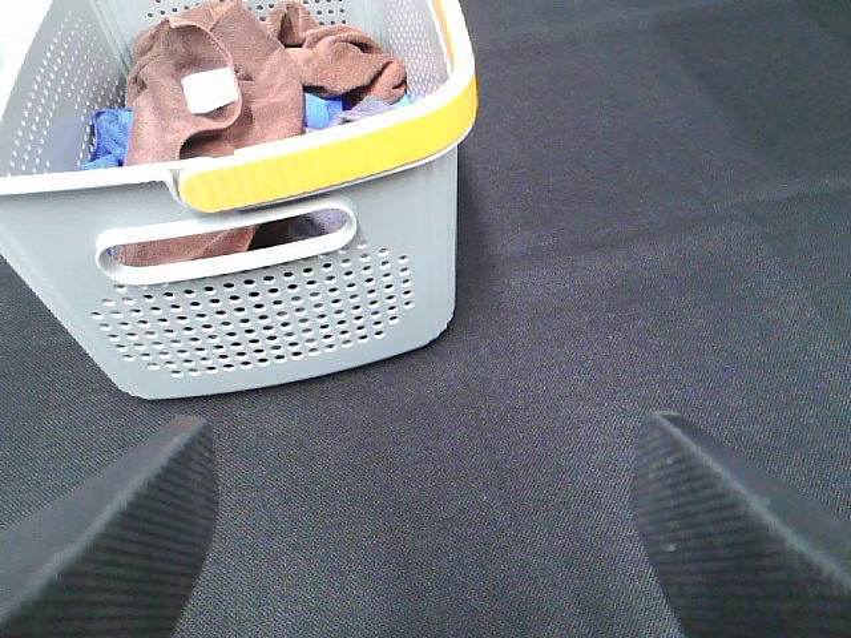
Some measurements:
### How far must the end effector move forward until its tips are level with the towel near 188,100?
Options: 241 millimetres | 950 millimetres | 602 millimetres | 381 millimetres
381 millimetres

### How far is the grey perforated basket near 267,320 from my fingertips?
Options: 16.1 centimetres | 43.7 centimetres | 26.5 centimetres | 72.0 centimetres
26.5 centimetres

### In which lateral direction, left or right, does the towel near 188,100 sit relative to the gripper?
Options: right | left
left

